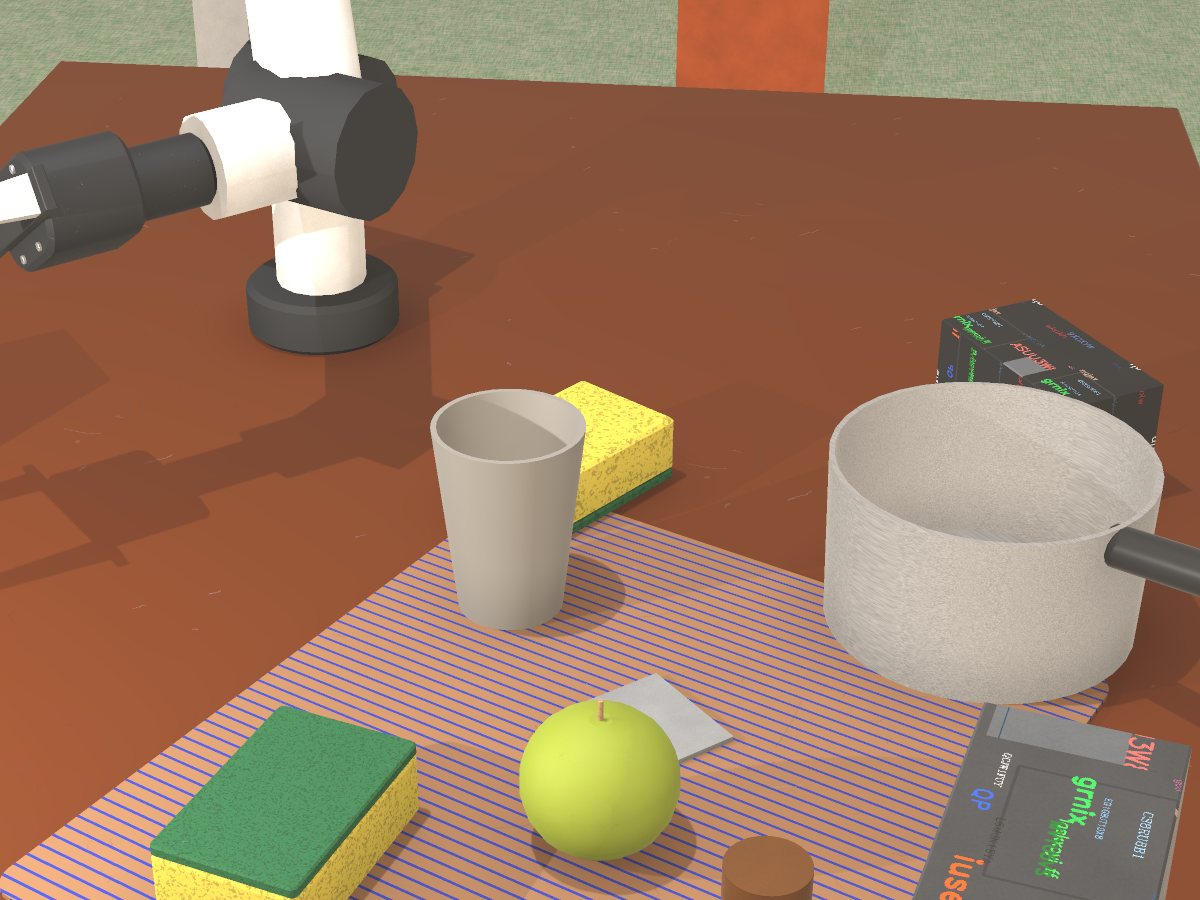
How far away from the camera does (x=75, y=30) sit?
4426 mm

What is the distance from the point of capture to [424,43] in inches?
172.18

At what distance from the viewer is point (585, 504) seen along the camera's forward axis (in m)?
1.228

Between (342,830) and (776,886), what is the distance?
0.967 ft

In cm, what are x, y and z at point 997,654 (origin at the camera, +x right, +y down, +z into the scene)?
(19.7, 10.1, 107.6)

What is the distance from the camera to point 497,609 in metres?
1.138

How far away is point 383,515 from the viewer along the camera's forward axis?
125.1 centimetres

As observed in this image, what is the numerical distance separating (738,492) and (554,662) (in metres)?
0.206

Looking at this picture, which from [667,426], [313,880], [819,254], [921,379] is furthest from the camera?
[819,254]

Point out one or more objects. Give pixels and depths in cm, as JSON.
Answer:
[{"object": "sponge", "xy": [290, 814], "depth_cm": 95.0}]

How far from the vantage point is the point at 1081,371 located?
1248mm

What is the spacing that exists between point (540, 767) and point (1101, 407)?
43.7 centimetres

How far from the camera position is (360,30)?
4.440 m

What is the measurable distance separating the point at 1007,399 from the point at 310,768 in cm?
44.5

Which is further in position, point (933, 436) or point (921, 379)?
point (921, 379)

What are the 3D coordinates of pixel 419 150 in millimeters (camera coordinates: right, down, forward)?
(-145, -240, 1742)

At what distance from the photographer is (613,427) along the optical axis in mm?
1257

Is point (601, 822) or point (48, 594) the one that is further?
point (48, 594)
